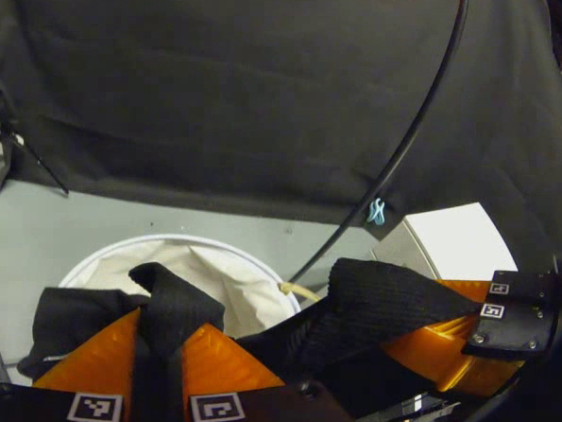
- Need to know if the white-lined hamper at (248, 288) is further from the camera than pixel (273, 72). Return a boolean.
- False
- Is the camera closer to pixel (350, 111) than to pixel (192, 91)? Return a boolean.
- False
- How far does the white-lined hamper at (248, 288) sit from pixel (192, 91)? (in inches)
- That's roughly 23.1 inches.
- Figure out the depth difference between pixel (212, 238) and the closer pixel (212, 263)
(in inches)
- I'd say 16.2 inches.
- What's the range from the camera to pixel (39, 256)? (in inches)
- Maybe 25.4 inches.
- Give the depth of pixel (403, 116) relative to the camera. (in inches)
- That's 35.4 inches.
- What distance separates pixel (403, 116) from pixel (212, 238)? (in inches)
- 30.3 inches or so.
